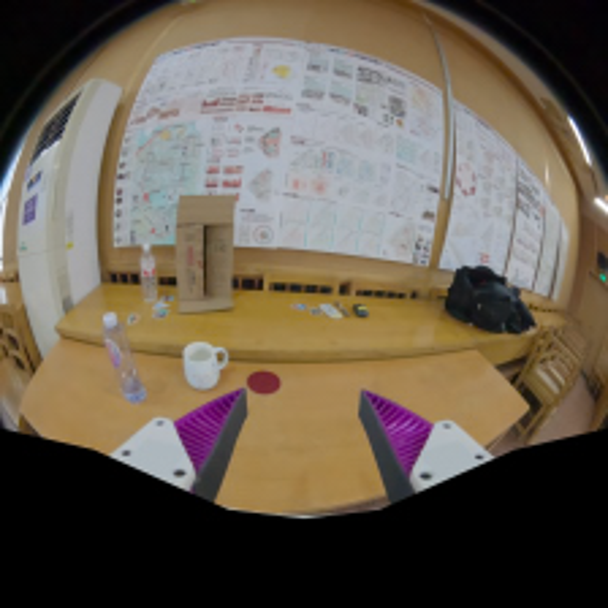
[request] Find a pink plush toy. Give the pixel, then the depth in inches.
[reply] not found
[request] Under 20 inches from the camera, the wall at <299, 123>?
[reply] nope
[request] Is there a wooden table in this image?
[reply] yep
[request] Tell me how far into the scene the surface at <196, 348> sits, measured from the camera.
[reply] 21.6 inches
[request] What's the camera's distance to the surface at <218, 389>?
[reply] 21.5 inches
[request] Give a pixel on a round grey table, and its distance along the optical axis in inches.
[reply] not in this picture
